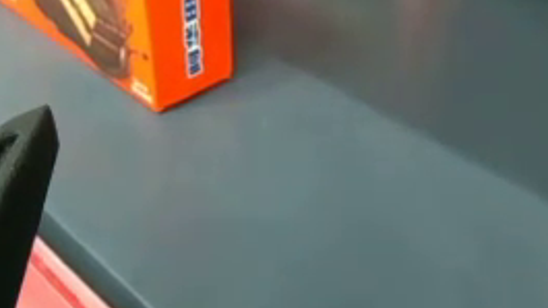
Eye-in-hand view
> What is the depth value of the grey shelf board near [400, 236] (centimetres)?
24.7 centimetres
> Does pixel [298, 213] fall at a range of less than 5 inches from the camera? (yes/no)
No
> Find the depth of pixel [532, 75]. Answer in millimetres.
325 millimetres
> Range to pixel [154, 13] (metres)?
0.248 metres
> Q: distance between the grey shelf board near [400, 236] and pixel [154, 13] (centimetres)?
12.1 centimetres
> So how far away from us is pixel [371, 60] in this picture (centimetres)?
32.7 centimetres
